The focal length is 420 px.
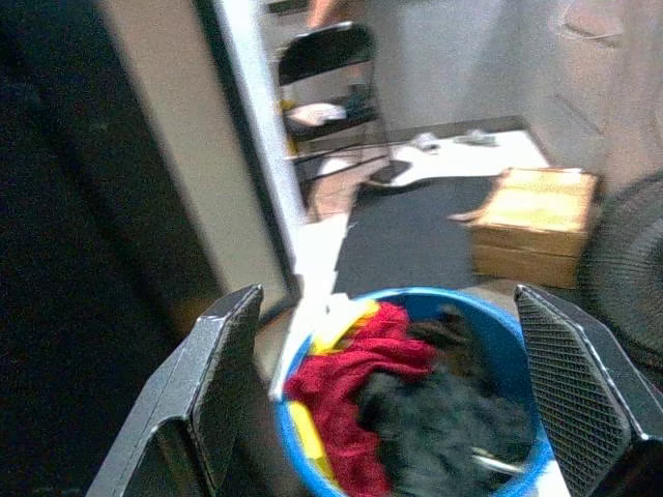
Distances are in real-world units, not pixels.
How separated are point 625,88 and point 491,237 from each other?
20.17 inches

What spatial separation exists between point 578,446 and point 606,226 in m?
0.646

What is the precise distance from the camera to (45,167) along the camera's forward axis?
25.5 cm

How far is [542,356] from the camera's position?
0.096m

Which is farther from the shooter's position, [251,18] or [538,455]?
[251,18]

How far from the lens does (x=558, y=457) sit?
8.9 centimetres

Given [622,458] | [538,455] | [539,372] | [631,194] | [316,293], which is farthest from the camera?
[316,293]

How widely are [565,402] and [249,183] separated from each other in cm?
110.3

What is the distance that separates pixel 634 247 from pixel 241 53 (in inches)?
37.36

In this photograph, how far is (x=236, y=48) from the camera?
1.044 m

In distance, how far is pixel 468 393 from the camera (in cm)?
54.5

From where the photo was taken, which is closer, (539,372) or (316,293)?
(539,372)

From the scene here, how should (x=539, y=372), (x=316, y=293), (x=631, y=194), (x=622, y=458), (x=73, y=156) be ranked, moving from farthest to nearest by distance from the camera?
(x=316, y=293) → (x=631, y=194) → (x=73, y=156) → (x=539, y=372) → (x=622, y=458)

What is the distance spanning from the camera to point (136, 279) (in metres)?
0.331

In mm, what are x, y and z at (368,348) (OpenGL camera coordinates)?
(39, -116, -496)

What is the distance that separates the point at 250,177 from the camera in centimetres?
113.2

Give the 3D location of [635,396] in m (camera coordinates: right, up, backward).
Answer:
(0.049, -0.024, -0.069)

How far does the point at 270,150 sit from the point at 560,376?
118.5 cm

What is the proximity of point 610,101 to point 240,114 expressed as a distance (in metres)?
1.031

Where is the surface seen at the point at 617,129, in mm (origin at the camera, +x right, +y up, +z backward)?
(786, 333, -1171)

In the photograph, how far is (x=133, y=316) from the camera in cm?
32.3

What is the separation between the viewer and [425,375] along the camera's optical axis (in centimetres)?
52.7

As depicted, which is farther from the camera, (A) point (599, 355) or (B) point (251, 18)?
(B) point (251, 18)
